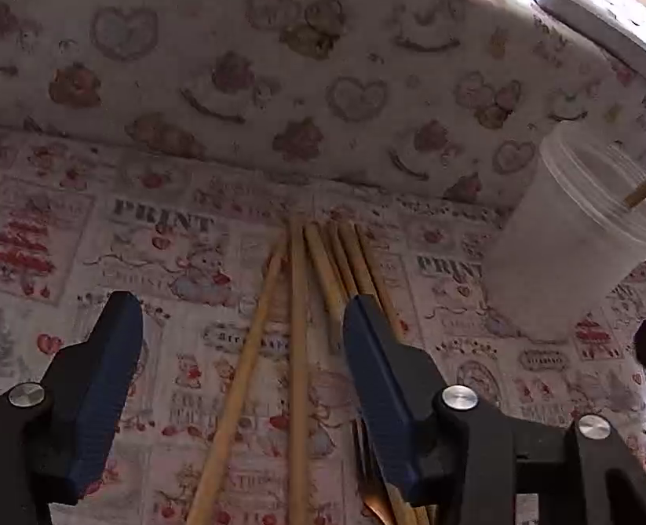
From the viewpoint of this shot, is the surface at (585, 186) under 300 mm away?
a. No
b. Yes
b
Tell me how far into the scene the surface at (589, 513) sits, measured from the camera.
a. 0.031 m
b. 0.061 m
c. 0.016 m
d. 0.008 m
b
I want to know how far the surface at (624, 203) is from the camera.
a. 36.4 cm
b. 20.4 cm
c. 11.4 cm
b
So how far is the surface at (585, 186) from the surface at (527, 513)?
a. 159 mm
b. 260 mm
a
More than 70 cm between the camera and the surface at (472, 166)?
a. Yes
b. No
b
